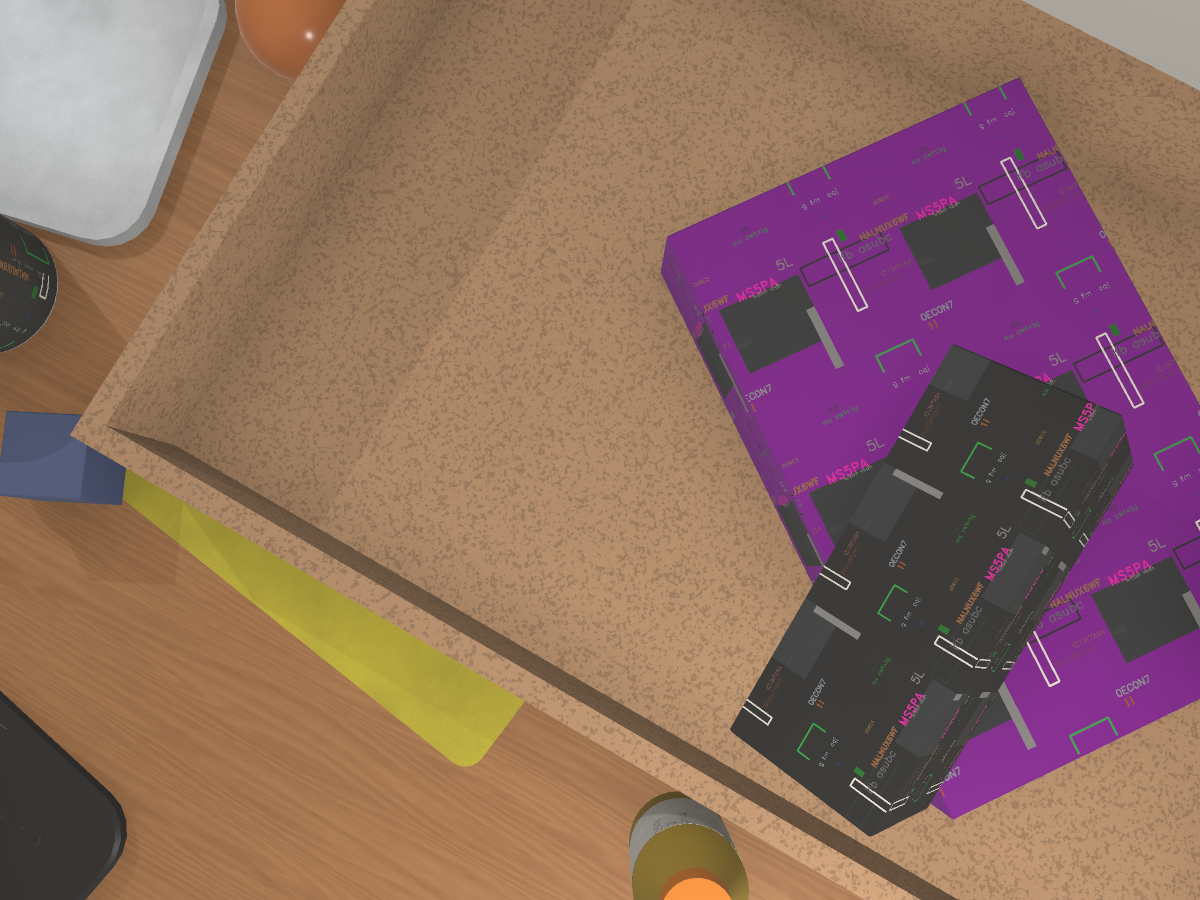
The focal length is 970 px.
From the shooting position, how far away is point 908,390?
1.484 feet

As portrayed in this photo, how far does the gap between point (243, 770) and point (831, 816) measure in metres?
0.299

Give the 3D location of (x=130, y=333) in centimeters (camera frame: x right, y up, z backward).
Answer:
(-25.4, 6.3, -52.2)

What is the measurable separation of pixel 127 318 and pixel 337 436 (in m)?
0.134

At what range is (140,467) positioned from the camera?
0.437m

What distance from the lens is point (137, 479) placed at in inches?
20.16

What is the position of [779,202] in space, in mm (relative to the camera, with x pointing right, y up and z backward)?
(86, 119, -464)

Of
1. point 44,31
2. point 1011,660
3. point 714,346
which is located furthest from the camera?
point 44,31

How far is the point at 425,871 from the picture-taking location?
0.487 metres

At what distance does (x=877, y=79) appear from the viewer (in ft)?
1.749

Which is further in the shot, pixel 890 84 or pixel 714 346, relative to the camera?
pixel 890 84

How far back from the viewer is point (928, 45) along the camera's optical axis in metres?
0.507

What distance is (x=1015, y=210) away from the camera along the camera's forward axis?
1.518 ft

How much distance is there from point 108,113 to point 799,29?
386mm

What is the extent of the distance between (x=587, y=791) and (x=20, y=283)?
1.266ft

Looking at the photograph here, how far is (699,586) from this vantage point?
500mm

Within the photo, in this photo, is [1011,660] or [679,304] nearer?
[1011,660]
